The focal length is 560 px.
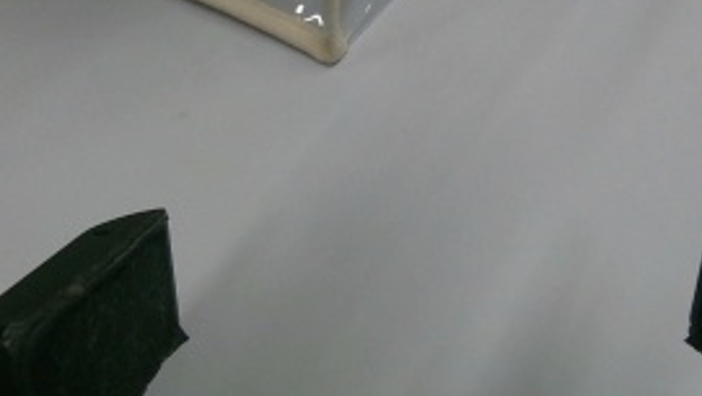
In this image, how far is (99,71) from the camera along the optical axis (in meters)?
0.225

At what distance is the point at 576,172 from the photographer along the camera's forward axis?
0.624 ft

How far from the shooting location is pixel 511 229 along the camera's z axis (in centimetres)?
18.0

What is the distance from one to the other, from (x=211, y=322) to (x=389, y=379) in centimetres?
5.5

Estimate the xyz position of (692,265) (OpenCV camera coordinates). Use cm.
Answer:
(10.7, 2.1, 16.9)

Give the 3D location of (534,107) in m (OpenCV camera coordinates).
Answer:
(0.069, -0.034, 0.206)

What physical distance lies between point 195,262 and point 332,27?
0.111 metres

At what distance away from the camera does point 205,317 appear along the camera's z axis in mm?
169

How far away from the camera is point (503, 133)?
201 millimetres

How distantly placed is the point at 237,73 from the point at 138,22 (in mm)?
55

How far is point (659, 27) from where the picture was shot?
8.87 inches

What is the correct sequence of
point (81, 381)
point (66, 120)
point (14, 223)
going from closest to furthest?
point (81, 381) < point (14, 223) < point (66, 120)

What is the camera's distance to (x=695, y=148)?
7.58 inches

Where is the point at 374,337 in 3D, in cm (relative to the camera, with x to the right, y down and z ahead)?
(0.7, 4.1, 16.3)

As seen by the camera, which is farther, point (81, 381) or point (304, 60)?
point (304, 60)

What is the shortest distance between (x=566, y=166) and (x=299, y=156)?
0.093 meters

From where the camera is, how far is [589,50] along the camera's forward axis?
0.722ft

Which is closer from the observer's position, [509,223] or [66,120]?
[509,223]

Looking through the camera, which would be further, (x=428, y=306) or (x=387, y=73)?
(x=387, y=73)

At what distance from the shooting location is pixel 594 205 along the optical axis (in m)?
0.183

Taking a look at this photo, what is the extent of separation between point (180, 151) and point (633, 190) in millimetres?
157

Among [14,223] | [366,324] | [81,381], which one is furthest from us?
[14,223]
